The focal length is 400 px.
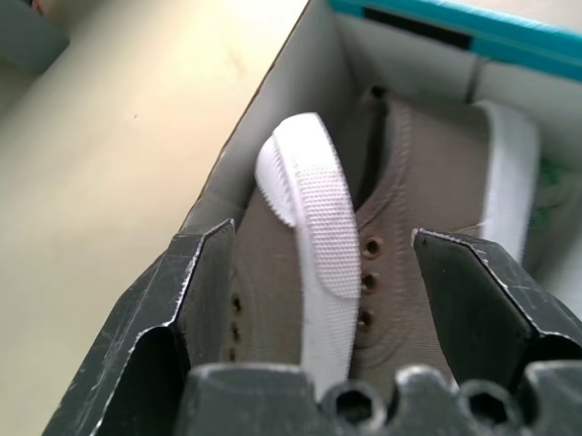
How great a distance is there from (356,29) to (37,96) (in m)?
0.26

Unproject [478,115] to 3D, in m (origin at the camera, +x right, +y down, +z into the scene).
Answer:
(0.075, -0.041, 0.158)

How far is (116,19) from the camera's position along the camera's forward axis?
0.29m

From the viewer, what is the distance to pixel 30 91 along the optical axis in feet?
1.00

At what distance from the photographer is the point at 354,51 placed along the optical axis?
190 mm

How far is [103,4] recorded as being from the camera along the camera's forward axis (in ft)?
0.98

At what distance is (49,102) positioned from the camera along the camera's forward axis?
298 mm

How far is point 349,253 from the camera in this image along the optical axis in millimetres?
146

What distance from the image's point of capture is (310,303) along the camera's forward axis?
14.6 cm

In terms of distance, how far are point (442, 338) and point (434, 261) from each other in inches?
0.68

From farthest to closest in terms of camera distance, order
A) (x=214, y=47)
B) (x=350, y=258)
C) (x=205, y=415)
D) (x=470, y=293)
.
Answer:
(x=214, y=47)
(x=350, y=258)
(x=470, y=293)
(x=205, y=415)

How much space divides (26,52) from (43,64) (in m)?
0.01

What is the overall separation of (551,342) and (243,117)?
0.438 ft

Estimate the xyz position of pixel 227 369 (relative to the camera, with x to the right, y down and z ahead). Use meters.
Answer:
(-0.009, 0.021, 0.055)

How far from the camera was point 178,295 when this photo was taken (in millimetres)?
63

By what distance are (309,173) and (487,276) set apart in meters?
0.09

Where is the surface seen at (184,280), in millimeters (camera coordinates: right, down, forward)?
(-18, 10, 66)

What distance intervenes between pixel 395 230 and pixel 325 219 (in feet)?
0.10

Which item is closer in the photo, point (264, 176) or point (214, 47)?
point (264, 176)

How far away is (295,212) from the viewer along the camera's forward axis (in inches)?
5.90

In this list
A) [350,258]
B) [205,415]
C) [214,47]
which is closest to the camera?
[205,415]

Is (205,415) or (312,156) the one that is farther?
(312,156)

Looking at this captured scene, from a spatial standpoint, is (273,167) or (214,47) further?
(214,47)
